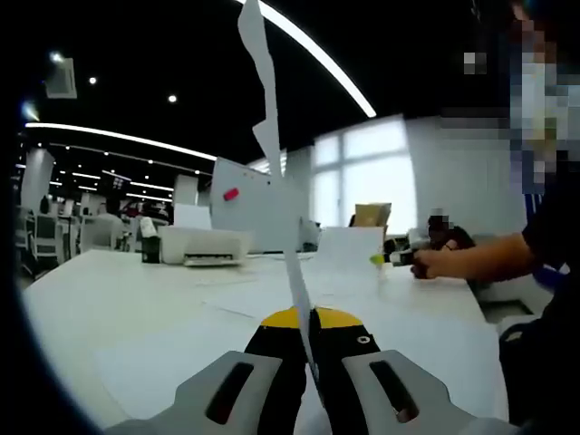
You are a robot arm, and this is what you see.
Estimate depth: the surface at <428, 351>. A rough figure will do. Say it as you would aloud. Fifteen centimetres.
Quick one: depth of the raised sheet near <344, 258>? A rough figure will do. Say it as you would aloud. Fifty-seven centimetres.
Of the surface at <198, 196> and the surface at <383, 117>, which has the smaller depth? The surface at <383, 117>.
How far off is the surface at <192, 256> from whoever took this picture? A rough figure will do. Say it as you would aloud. Sixty-eight centimetres.
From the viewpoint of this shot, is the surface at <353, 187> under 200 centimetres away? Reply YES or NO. NO.
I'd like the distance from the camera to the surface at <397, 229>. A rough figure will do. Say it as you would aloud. Two hundred thirty-two centimetres.
